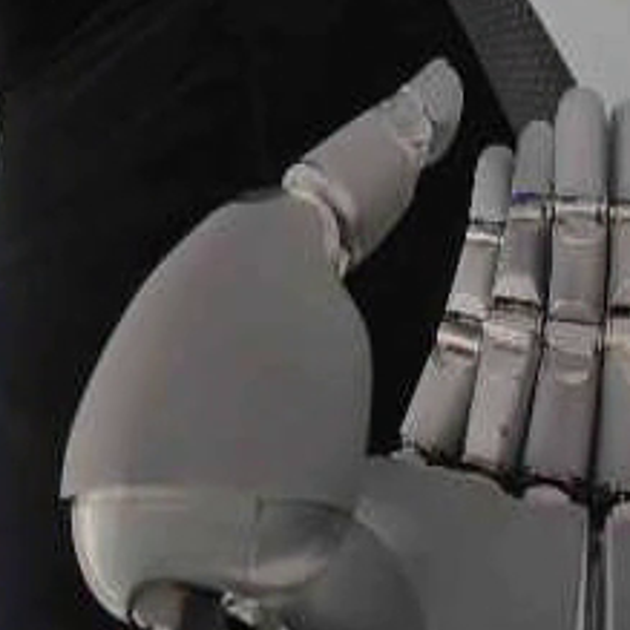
the spot at (61, 136) depth from viewpoint ... 1.34 m
the spot at (76, 182) depth from viewpoint ... 1.26 m
the spot at (58, 56) depth from viewpoint ... 1.45 m
the spot at (208, 70) depth from viewpoint ... 1.13 m
the spot at (332, 90) depth from viewpoint ... 0.99 m
the spot at (202, 159) depth from viewpoint ... 1.09 m
the spot at (30, 309) z-depth ... 1.26 m
